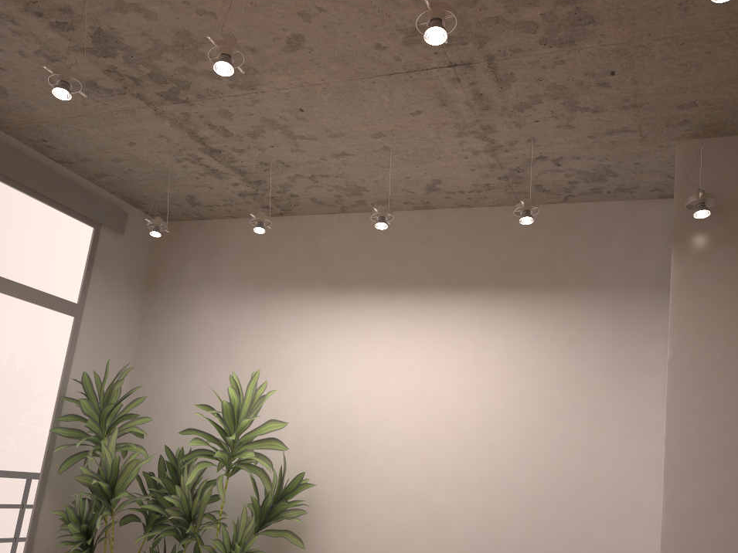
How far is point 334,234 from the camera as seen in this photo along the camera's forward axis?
5.07 meters

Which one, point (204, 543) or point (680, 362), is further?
point (204, 543)

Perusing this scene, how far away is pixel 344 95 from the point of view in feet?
11.7

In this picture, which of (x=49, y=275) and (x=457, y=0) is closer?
(x=457, y=0)

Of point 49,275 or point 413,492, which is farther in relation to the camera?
point 49,275

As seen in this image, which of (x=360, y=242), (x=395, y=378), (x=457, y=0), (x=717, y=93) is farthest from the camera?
(x=360, y=242)

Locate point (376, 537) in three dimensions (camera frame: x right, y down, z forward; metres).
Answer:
(0.05, 1.66, 4.23)

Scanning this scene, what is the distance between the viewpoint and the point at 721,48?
285cm

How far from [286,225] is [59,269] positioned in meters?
1.64

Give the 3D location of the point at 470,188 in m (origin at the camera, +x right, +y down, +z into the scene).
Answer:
(0.65, -0.55, 4.41)

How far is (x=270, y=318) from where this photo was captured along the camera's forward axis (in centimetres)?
507

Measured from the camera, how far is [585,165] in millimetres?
3927

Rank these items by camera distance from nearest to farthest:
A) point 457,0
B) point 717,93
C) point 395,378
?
point 457,0, point 717,93, point 395,378

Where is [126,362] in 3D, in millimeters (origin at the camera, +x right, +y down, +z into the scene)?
(-1934, 687, 5404)

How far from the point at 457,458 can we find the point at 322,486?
96cm

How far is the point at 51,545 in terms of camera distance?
15.4 ft

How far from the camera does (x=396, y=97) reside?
351 cm

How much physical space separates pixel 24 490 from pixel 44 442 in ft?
1.11

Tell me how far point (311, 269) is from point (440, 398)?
140 centimetres

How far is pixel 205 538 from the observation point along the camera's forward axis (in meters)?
4.71

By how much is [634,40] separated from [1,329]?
4007mm

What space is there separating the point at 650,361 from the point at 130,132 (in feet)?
11.1

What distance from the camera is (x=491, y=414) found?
4190mm
